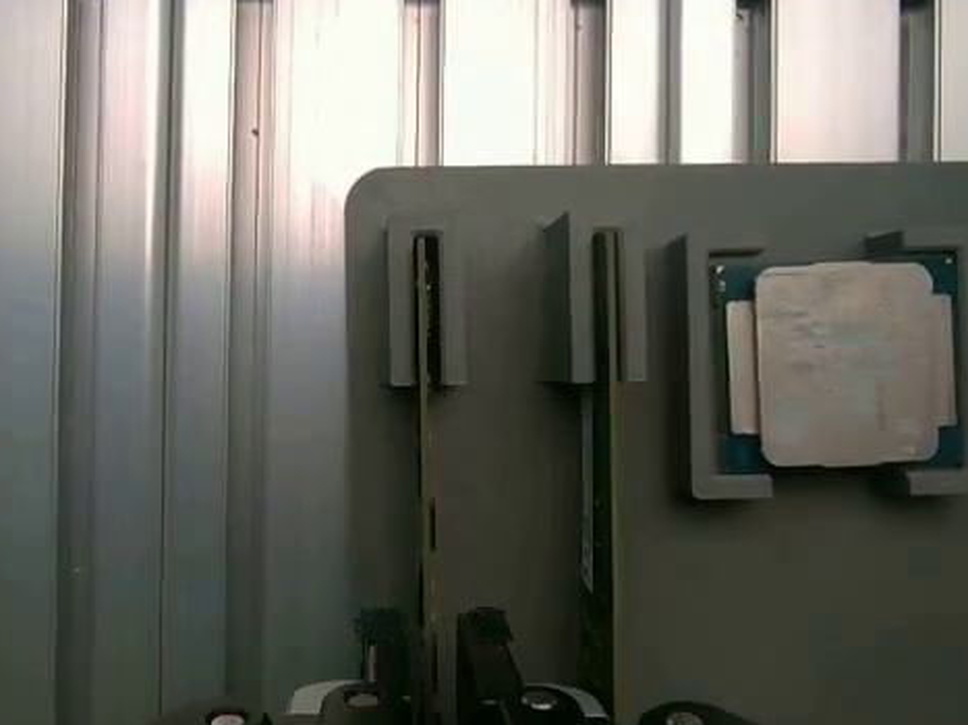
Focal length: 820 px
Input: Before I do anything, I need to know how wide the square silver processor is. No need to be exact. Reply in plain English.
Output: A grasp on the square silver processor requires a jaw opening of about 42 mm.
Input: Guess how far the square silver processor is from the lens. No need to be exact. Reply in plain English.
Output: The camera sees the square silver processor at a depth of 172 mm.
